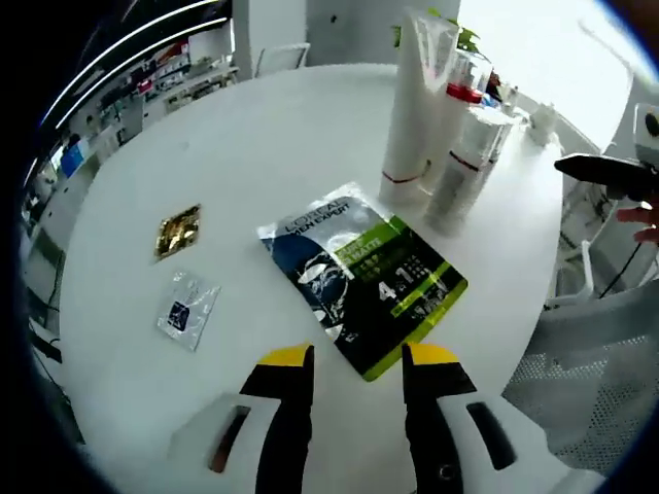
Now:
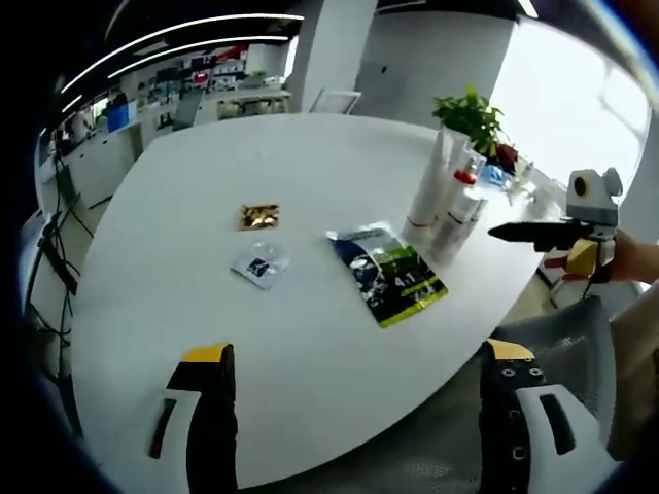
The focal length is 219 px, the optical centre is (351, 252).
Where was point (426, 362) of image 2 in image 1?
hidden
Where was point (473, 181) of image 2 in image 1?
[477, 99]
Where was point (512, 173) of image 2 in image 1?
[498, 98]
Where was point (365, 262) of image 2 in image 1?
[323, 269]
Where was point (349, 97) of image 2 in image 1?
[296, 50]
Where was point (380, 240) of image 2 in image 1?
[346, 218]
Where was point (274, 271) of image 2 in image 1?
[197, 317]
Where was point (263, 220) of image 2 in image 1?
[181, 236]
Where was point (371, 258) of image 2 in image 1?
[332, 258]
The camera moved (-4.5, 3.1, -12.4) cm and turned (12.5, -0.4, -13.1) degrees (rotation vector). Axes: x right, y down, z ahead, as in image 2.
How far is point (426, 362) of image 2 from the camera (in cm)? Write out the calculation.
Same point in image 1: hidden, so can't triangulate
Estimated depth: about 20.8 cm
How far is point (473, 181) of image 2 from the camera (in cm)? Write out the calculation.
Same point in image 1: (477, 99)
Lens distortion: too large to triangulate
Estimated depth: about 28.2 cm
